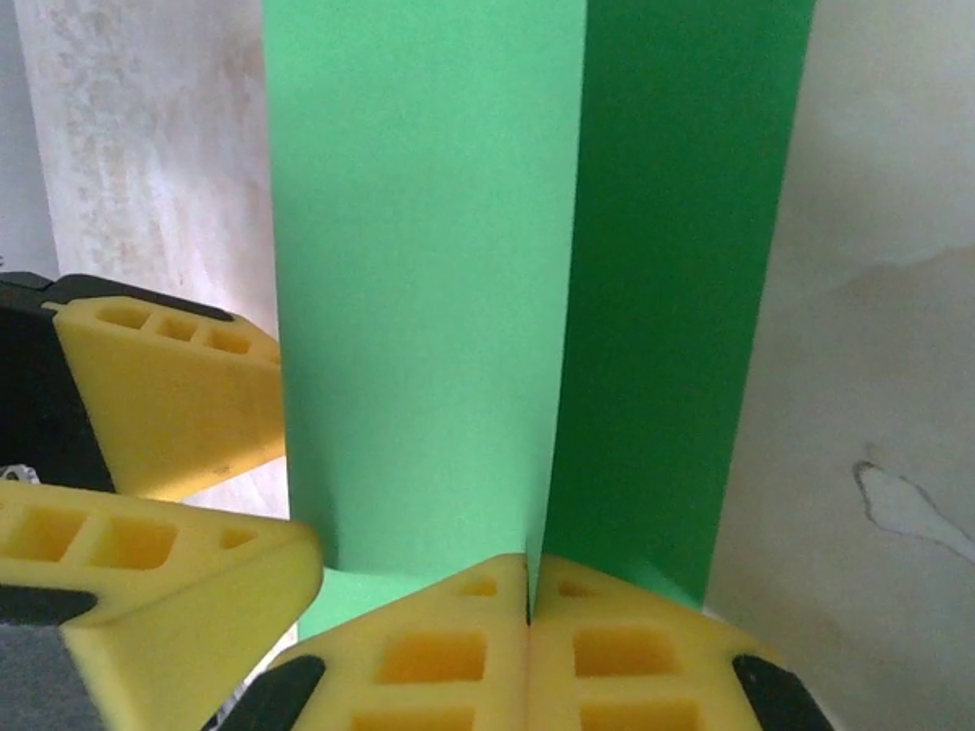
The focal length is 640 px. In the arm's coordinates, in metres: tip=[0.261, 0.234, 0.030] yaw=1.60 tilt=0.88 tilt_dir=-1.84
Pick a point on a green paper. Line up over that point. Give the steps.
Green paper: at (695, 38)
Going straight down, the gripper lands at: (617, 542)
Offset right in the image ≈ 0.016 m
Offset up in the image ≈ 0.074 m
Image right, in the arm's axes = (cos(yaw), sin(yaw)) = (cos(1.60), sin(1.60)) = (-0.029, 1.000)
Image up, in the arm's axes = (-sin(yaw), cos(yaw)) = (-1.000, -0.029)
Move = offset right * image right + offset up * image up = 0.016 * (-0.029, 1.000) + 0.074 * (-1.000, -0.029) = (-0.074, 0.014) m
New position = tip + move = (0.261, 0.234) + (-0.074, 0.014) = (0.187, 0.248) m
Distance to move = sqrt((-0.074)^2 + 0.014^2) = 0.075 m
Lined up to begin with (within 0.02 m)? 0.075 >= 0.02, so no
